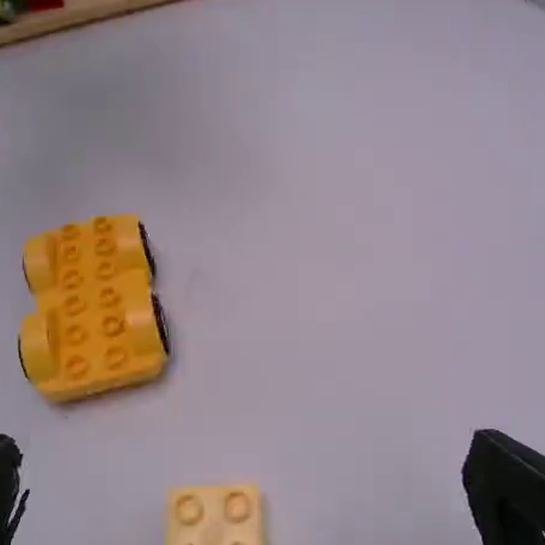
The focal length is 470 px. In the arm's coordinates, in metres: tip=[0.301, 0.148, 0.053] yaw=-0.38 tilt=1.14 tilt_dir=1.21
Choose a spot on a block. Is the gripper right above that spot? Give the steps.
Block: at (214, 528)
Spot straight below the gripper: (256, 536)
Error right in the image ≈ -0.014 m
Error up in the image ≈ 0.002 m
Image right, in the arm's axes = (cos(yaw), sin(yaw)) = (cos(-0.38), sin(-0.38)) = (0.929, -0.371)
Image up, in the arm's axes = (-sin(yaw), cos(yaw)) = (0.371, 0.929)
Move = error right × image right + error up × image up = -0.014 × (0.929, -0.371) + 0.002 × (0.371, 0.929) = (-0.012, 0.007) m
Goal = tip + move = (0.301, 0.148) + (-0.012, 0.007) = (0.289, 0.155) m
Length of the move = √((-0.012)² + 0.007²) = 0.014 m
Lined up (within 0.02 m)? 0.014 < 0.02, so yes
